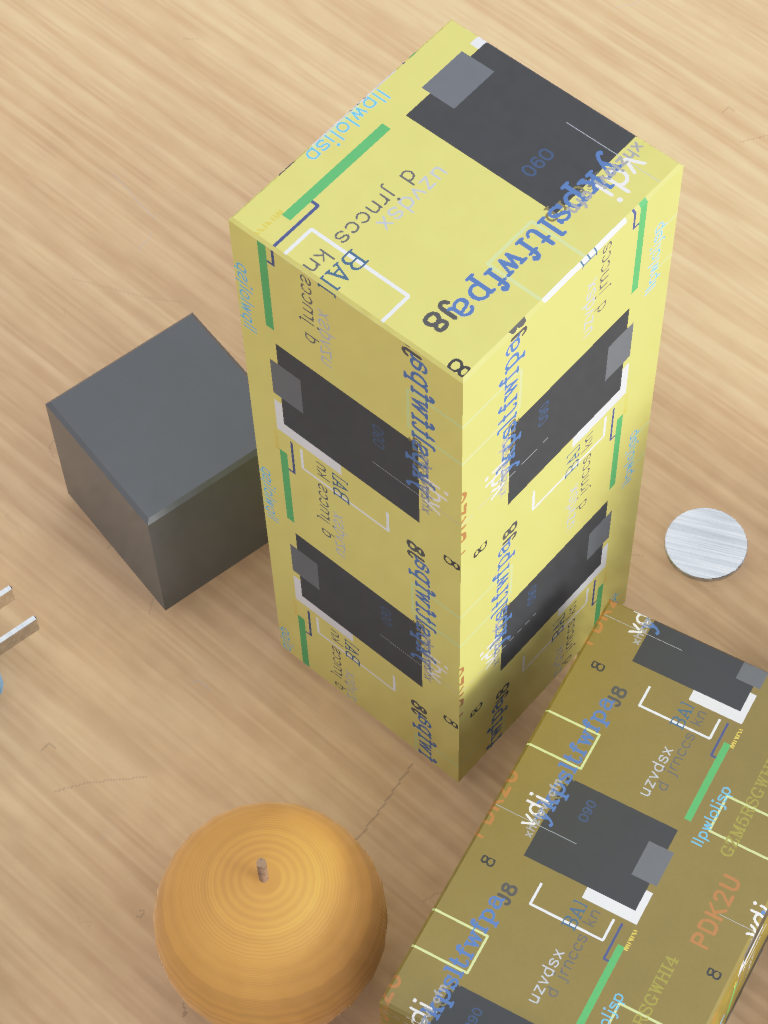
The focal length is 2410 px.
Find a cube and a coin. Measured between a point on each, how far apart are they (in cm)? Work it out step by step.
Cube: pixel (166, 459), depth ~ 67.8 cm
Coin: pixel (705, 544), depth ~ 71.7 cm
Gap across the image ~ 15.9 cm
Depth gap = 71.7 - 67.8 = 3.9 cm
Total distance = sqrt(gap across the image**2 + depth gap**2) = sqrt(15.9**2 + 3.9**2) = 16.4 cm
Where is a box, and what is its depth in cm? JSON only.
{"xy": [454, 386], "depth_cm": 51.1}
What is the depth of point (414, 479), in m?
0.56
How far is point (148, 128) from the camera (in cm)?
80.6
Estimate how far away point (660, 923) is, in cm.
59.2
